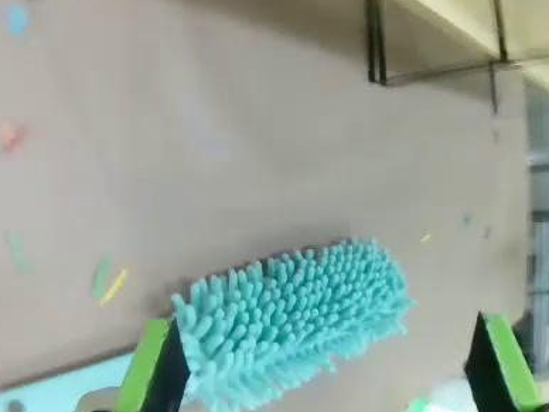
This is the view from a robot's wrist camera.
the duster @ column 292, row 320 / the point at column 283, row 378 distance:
48 mm
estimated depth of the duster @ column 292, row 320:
406 mm
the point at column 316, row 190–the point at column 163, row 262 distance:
189 mm
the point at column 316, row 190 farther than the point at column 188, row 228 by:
111 mm
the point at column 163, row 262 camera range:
382 mm
